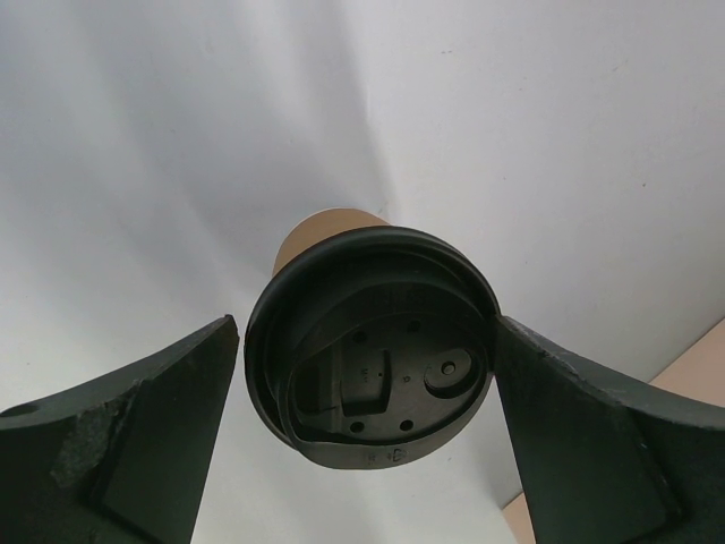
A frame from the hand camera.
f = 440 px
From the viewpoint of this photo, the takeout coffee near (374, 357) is 13 cm away.
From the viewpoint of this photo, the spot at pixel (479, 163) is 22 cm away.
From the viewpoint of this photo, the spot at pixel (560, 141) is 23 cm away.
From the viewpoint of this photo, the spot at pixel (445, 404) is 14 cm away.
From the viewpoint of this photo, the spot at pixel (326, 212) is 21 cm away.
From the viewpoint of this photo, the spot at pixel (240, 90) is 19 cm away.
